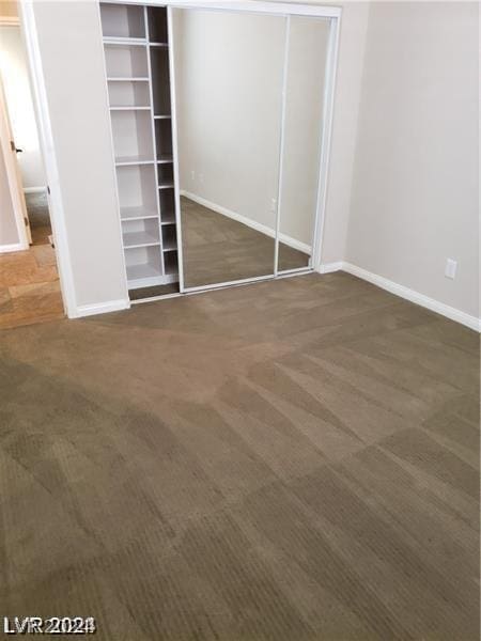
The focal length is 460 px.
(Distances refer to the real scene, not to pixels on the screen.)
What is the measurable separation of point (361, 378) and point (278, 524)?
1199 millimetres

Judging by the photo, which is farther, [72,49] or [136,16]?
[136,16]

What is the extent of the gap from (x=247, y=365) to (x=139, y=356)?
0.70 meters

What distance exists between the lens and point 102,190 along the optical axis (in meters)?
3.22

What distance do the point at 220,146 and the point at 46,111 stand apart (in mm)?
1407

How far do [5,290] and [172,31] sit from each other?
247cm

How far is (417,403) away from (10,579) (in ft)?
6.69

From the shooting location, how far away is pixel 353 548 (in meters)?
1.69

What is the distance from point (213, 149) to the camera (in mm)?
3793

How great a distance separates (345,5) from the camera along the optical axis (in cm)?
359

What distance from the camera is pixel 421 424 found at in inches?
92.6

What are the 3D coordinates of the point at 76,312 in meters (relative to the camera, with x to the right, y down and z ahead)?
(-1.22, -0.06, 3.44)

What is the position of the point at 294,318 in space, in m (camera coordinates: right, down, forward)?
(0.41, -0.01, 3.50)

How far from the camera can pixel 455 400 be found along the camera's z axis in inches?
100

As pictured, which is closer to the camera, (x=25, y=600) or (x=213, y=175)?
(x=25, y=600)

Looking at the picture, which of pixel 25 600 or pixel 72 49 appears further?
pixel 72 49

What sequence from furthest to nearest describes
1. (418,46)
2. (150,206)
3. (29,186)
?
1. (29,186)
2. (150,206)
3. (418,46)

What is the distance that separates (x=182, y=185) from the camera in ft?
11.9

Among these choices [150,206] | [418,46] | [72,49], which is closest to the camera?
[72,49]

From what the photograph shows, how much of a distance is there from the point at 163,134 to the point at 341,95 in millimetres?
1523

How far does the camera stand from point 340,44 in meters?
3.69

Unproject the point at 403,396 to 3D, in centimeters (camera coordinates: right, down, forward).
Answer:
(91, 43, 258)

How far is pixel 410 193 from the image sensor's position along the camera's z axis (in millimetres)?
3641
